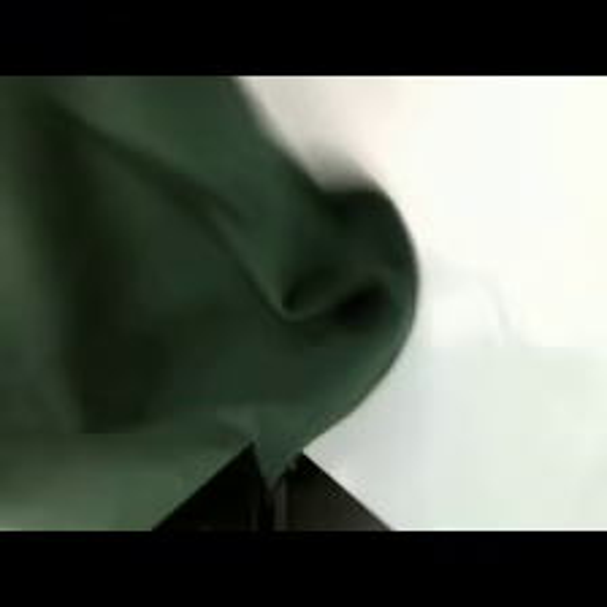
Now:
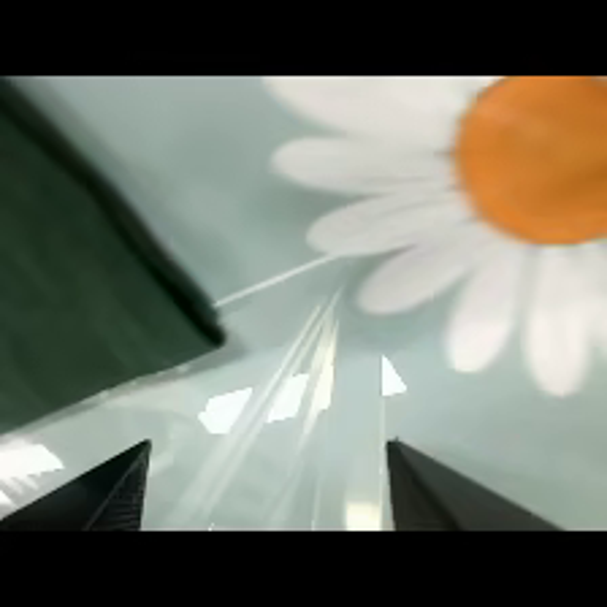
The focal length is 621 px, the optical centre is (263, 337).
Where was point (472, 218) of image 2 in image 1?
out of view
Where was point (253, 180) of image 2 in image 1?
out of view
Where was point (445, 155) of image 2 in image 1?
out of view
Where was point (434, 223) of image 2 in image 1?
out of view
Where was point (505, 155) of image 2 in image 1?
out of view
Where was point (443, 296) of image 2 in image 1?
out of view
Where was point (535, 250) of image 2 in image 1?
out of view
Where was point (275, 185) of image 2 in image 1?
out of view
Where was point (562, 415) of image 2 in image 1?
out of view
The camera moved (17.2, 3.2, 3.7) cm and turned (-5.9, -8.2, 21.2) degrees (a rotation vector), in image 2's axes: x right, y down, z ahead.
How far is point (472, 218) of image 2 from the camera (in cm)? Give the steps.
Same point in image 1: out of view, so can't triangulate
Estimated depth ≈ 14.7 cm
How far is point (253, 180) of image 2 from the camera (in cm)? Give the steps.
Same point in image 1: out of view, so can't triangulate
Estimated depth ≈ 16.7 cm
